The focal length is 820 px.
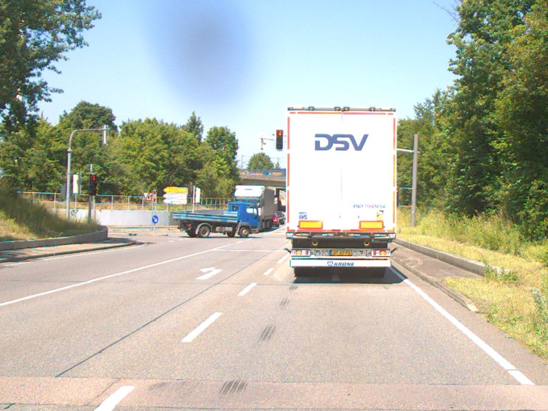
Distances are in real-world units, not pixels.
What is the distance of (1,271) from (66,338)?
12.5m

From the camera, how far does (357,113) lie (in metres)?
18.7

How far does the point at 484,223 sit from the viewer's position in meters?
31.8

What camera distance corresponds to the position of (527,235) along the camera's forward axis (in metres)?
25.3

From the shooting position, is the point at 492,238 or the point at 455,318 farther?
the point at 492,238

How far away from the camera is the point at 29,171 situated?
76.9m

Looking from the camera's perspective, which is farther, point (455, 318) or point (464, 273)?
point (464, 273)

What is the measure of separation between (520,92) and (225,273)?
10.7 metres

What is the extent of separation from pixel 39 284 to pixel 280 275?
611 centimetres

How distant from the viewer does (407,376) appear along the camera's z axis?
303 inches

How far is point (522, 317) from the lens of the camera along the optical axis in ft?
38.9

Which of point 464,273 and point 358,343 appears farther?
point 464,273

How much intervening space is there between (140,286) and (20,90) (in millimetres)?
20183

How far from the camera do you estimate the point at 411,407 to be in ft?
21.5

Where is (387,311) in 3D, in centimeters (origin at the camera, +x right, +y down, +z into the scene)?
(187, 167, 1338)

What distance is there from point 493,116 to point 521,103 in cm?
851

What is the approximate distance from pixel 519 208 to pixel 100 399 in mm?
23272

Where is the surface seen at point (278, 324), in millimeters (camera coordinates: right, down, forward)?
(66, 1600, 11633)

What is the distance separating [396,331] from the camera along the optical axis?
10916mm

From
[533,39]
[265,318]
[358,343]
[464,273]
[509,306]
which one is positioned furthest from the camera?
[533,39]

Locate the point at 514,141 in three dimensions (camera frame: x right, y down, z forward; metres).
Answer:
(8.59, -2.18, 28.75)

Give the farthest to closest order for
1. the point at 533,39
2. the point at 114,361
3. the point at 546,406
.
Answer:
the point at 533,39 → the point at 114,361 → the point at 546,406

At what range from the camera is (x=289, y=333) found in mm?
10785
